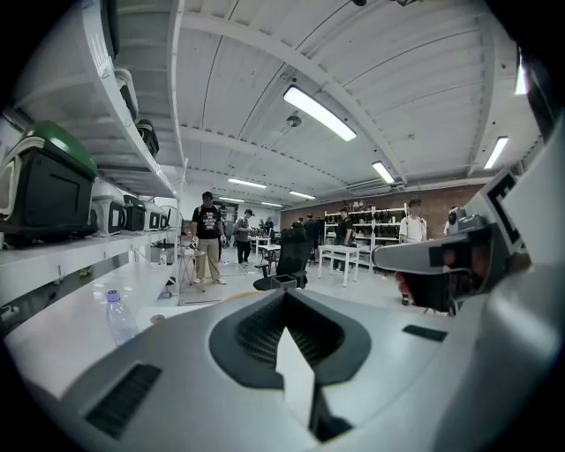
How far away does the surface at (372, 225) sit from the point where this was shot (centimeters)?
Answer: It's about 354.8 centimeters away.
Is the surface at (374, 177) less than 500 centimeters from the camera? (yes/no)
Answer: yes
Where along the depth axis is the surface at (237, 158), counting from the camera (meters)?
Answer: I'd say 2.899 meters.
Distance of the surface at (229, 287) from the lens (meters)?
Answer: Around 2.119 meters.
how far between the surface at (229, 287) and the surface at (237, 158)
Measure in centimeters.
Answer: Just about 280.8 centimeters.
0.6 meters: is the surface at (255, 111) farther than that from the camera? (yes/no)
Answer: yes
